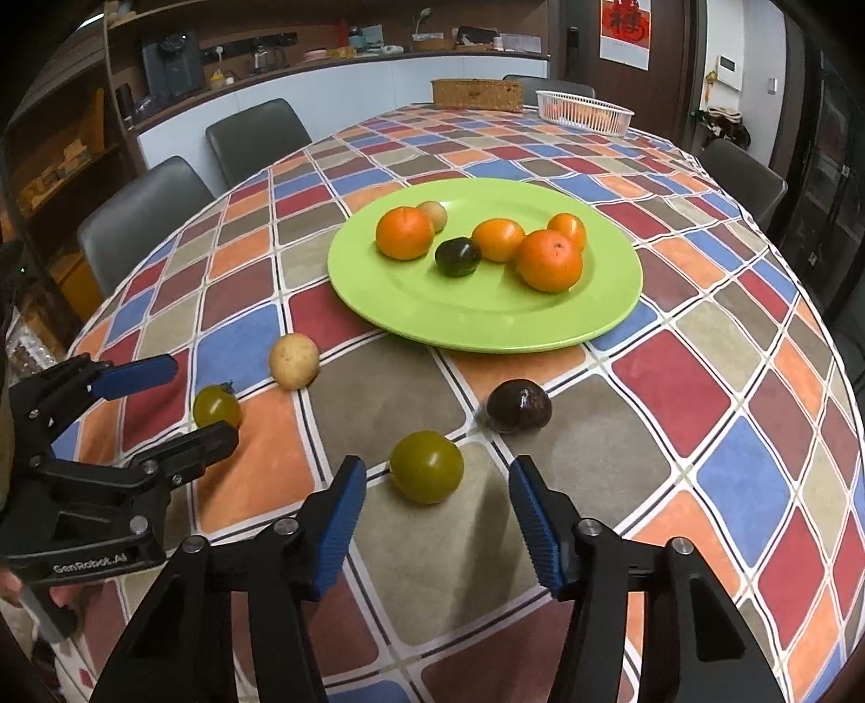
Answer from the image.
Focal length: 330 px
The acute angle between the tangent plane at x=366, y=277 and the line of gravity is 72 deg.
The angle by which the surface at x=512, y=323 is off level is 20 deg.
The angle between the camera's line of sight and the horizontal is 49 deg.
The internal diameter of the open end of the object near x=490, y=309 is 0.20 m.
